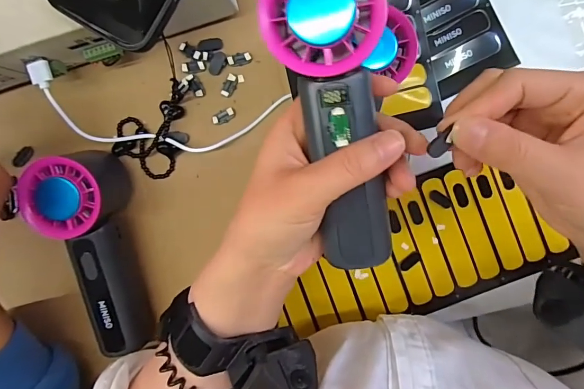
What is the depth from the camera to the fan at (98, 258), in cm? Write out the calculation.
Edges: (75, 153), (109, 358)
Actual size parallel to the image plane ≈ 15.2 cm
Size in the image = √((109 - 75)² + (358 - 153)²) = 208 px
Focal length ≈ 390 px
Depth = focal length × actual size / size in the image = 390 × 15.2 / 208 = 28.5 cm
